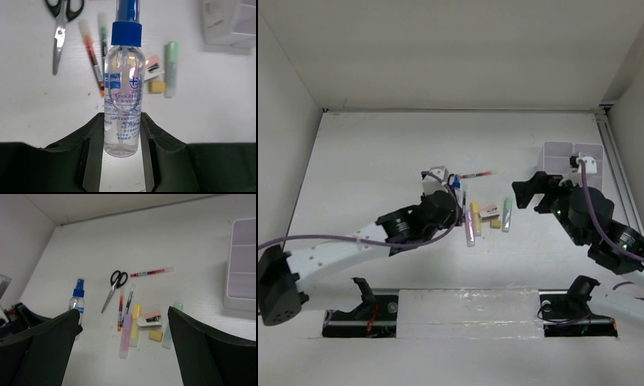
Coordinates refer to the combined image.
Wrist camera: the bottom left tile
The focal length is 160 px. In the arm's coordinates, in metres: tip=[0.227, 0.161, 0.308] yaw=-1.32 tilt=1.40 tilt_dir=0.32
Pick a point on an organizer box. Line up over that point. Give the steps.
Organizer box: at (240, 273)
Going straight down, the gripper lands at: (173, 352)
Offset right in the image ≈ 0.166 m
Offset up in the image ≈ 0.125 m
Image right, in the arm's axes = (cos(yaw), sin(yaw)) = (cos(-1.32), sin(-1.32)) = (0.248, -0.969)
Image up, in the arm's axes = (-sin(yaw), cos(yaw)) = (0.969, 0.248)
Move = offset right * image right + offset up * image up = 0.166 * (0.248, -0.969) + 0.125 * (0.969, 0.248) = (0.162, -0.130) m
Target = tip + move = (0.227, 0.161) + (0.162, -0.130) = (0.389, 0.031) m
Length of the move = sqrt(0.162^2 + (-0.130)^2) = 0.208 m
Lined up before the move (within 0.02 m)? 0.208 >= 0.02, so no
